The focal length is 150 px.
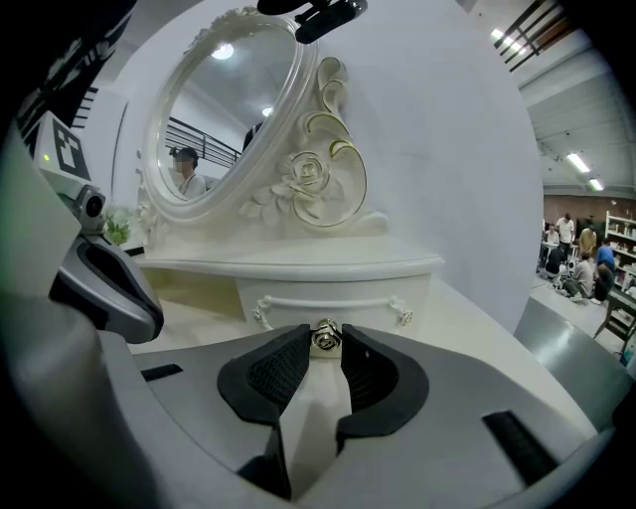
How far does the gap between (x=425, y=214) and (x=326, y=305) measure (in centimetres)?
21.9

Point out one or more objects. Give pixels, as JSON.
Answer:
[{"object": "oval mirror", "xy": [224, 110]}]

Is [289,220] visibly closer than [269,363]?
No

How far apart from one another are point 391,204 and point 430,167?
0.312 ft

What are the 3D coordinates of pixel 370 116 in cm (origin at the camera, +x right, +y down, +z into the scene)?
(7.4, -21.1, 17.9)

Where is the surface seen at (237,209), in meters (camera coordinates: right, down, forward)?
(-0.145, -0.075, 0.232)

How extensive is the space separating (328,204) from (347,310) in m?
0.152

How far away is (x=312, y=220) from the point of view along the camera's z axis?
21.8 cm

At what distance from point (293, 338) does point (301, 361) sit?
0.025 metres

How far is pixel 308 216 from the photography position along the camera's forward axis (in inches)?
8.58

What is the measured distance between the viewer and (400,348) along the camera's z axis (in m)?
0.066

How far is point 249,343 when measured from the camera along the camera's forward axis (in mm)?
72

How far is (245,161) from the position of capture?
0.202 m

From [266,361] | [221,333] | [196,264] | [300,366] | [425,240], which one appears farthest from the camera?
[425,240]

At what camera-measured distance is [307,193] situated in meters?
0.200

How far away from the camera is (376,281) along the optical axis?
105 mm

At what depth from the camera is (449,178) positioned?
0.625 ft

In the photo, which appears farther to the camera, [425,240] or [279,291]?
[425,240]
